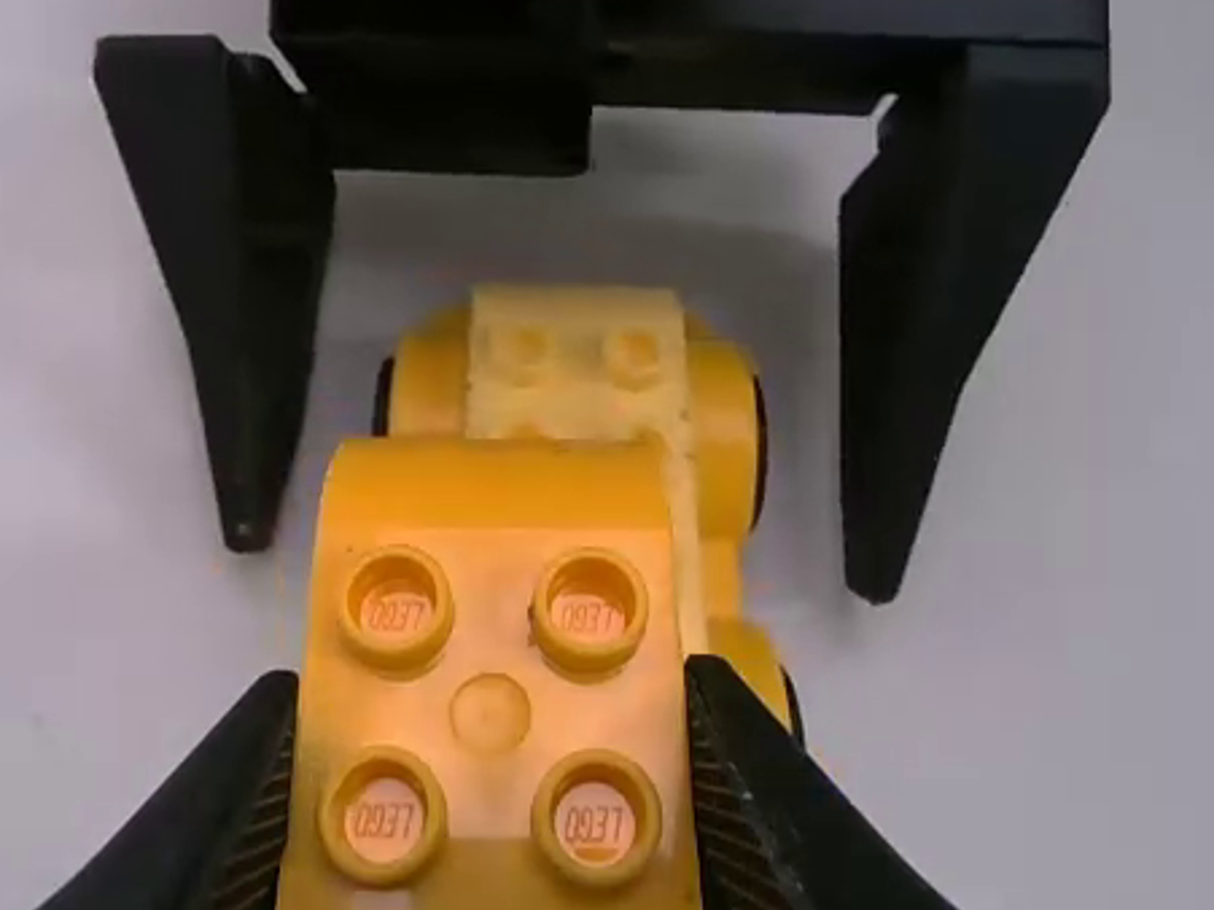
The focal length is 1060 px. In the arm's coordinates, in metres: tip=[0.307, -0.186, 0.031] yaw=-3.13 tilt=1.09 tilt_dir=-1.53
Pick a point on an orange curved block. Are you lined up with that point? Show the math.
Orange curved block: at (491, 695)
Spot straight below the gripper: (491, 722)
Gap right in the image ≈ 0.000 m
Gap up in the image ≈ -0.001 m
Image right, in the arm's axes = (cos(yaw), sin(yaw)) = (cos(-3.13), sin(-3.13)) = (-1.000, -0.012)
Image up, in the arm's axes = (-sin(yaw), cos(yaw)) = (0.012, -1.000)
Move = gap right * image right + gap up * image up = 0.000 * (-1.000, -0.012) + (-0.001) * (0.012, -1.000) = (0.000, 0.001) m
Target = tip + move = (0.307, -0.186) + (0.000, 0.001) = (0.307, -0.185) m
Distance to move = sqrt(0.000^2 + 0.001^2) = 0.001 m
Lined up (within 0.02 m)? 0.001 < 0.02, so yes
